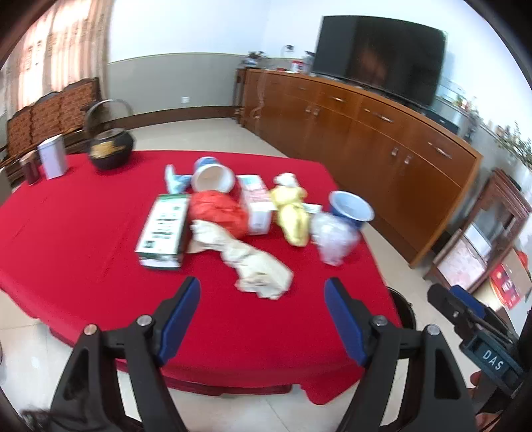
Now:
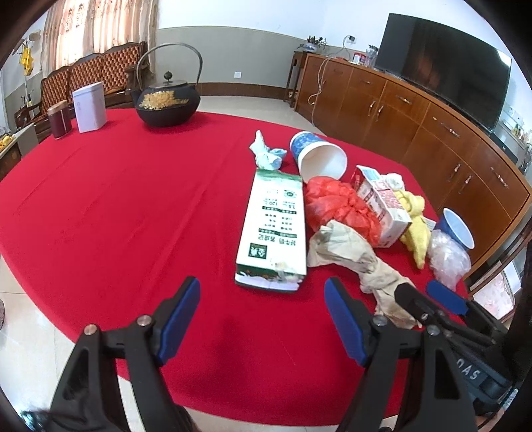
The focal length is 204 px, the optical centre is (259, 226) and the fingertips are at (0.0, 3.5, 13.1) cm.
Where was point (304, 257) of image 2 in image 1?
[174, 244]
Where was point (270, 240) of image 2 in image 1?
[157, 237]
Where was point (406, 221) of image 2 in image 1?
[267, 210]
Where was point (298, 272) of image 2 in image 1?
[169, 253]
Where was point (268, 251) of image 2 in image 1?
[155, 243]
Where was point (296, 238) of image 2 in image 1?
[172, 234]
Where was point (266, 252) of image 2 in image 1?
[153, 244]
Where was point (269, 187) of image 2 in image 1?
[165, 206]
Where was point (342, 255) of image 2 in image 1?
[205, 241]
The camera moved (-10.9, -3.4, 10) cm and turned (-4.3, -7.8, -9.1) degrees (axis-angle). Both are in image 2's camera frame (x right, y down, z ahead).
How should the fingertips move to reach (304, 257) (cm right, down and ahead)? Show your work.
Match in image 1: (174, 244)
Lens distortion: too large to triangulate
Depth ≈ 15.4 cm
Right of the camera = (x - centre x) * depth / focal length = (304 - 259) * 15.4 / 204 = 3.4 cm
Down from the camera = (y - centre y) * depth / focal length = (257 - 226) * 15.4 / 204 = 2.3 cm
From the fingertips = (right, down, depth) - fingertips = (3.4, 2.3, 15.4) - (0.0, 3.5, 13.1) = (3.4, -1.2, 2.3) cm
Would the fingertips close on that exact spot? no
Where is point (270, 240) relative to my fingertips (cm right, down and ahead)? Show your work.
Match in image 1: (157, 237)
Lens distortion: too large to triangulate
Depth ≈ 16.1 cm
Right of the camera = (x - centre x) * depth / focal length = (270 - 259) * 16.1 / 204 = 0.9 cm
Down from the camera = (y - centre y) * depth / focal length = (240 - 226) * 16.1 / 204 = 1.1 cm
From the fingertips = (right, down, depth) - fingertips = (0.9, 1.1, 16.1) - (0.0, 3.5, 13.1) = (0.9, -2.4, 3.0) cm
Would the fingertips close on that exact spot? no
